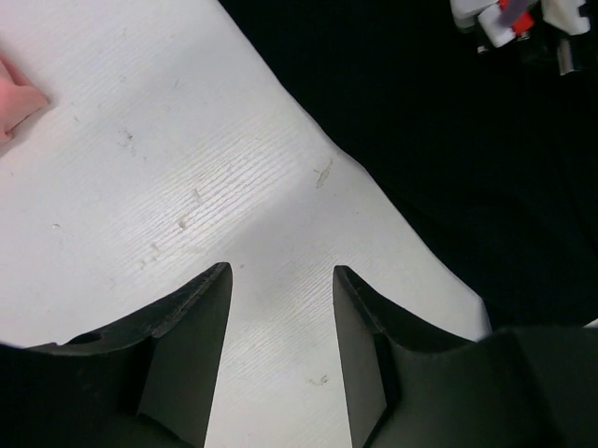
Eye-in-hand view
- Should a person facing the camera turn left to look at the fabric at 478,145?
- yes
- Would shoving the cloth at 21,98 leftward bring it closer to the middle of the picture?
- no
